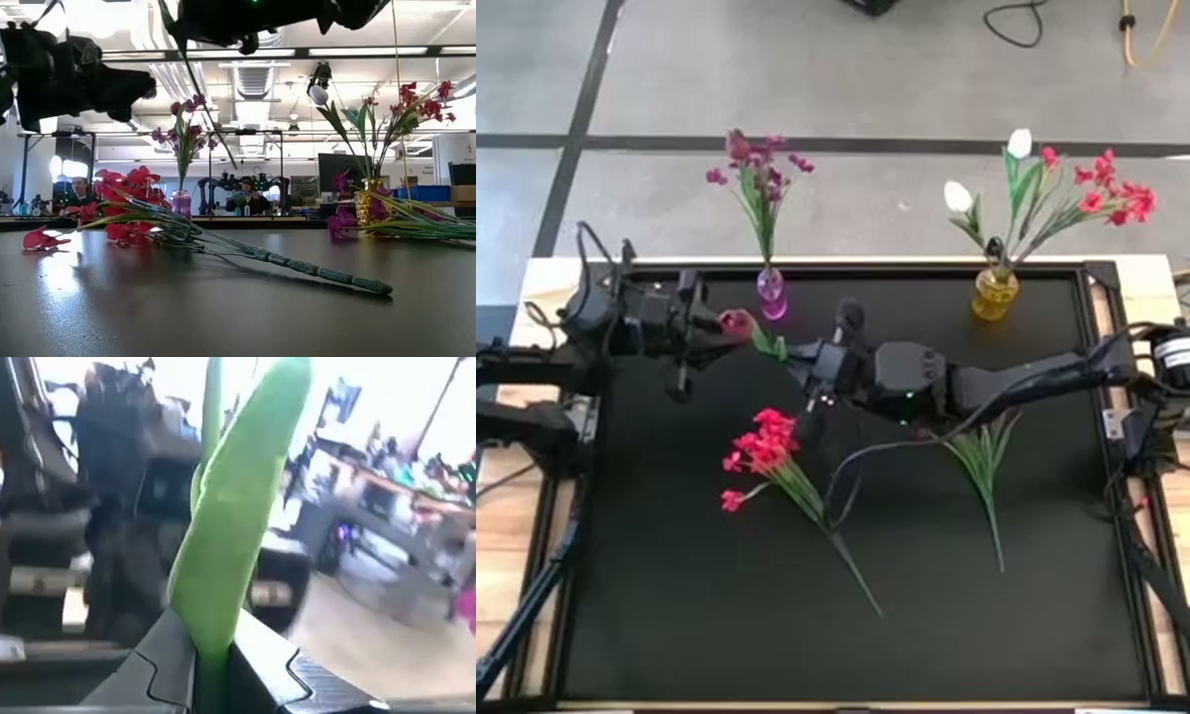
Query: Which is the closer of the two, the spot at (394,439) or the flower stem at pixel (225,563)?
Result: The flower stem at pixel (225,563)
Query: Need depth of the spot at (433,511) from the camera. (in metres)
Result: ~3.14m
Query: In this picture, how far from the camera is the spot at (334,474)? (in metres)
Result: ~3.82m
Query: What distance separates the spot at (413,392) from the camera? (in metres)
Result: ~3.88m
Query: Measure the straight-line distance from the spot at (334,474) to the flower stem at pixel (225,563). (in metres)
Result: ~3.85m
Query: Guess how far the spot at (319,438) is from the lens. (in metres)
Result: ~4.00m
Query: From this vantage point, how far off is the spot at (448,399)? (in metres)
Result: ~3.85m
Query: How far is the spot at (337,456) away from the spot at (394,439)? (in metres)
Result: ~0.52m
